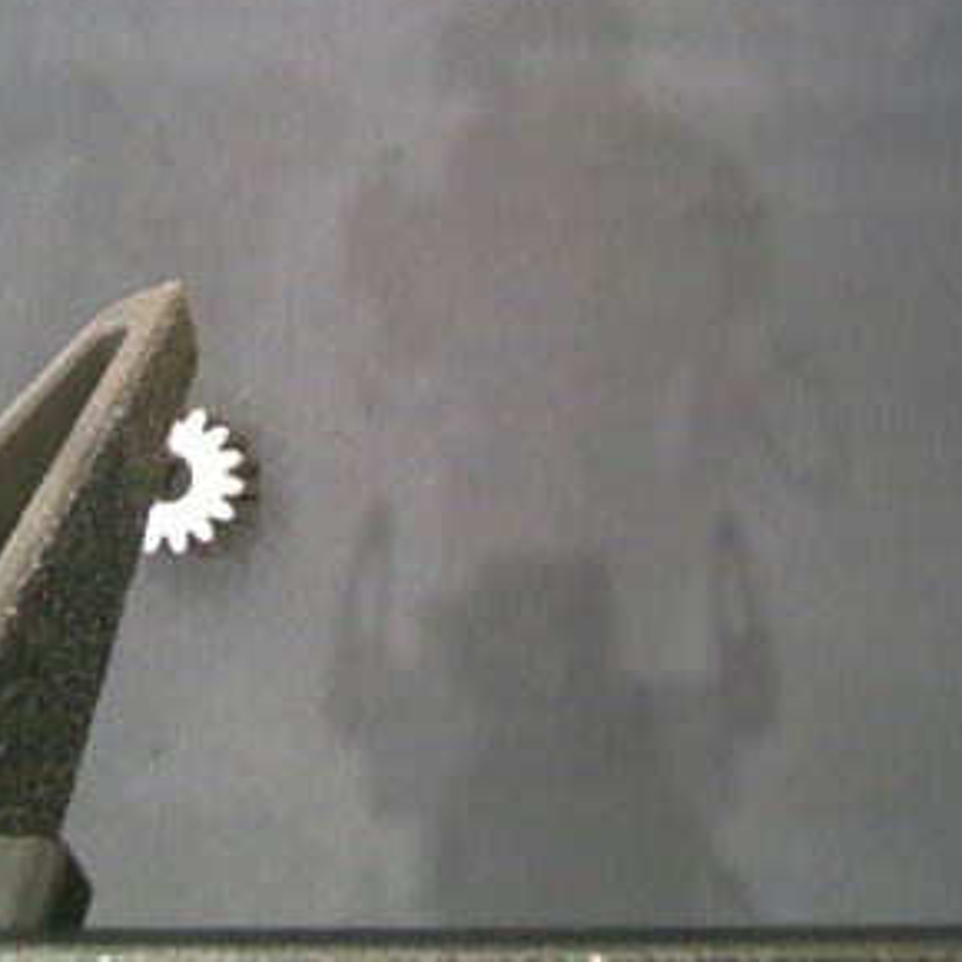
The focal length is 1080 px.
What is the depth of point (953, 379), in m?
0.341
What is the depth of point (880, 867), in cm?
31.8
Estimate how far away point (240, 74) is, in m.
0.352
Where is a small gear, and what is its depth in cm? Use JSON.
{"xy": [210, 485], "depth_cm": 30.7}
